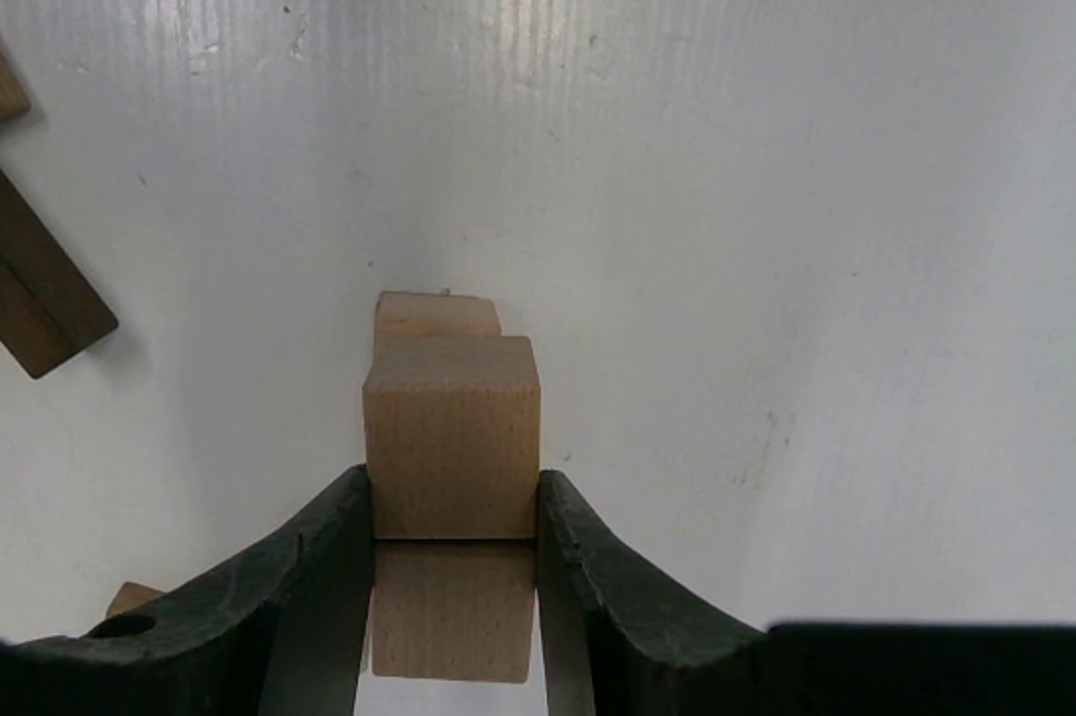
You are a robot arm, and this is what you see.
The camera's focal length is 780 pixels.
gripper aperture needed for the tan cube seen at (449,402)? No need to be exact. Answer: Something like 3 centimetres.
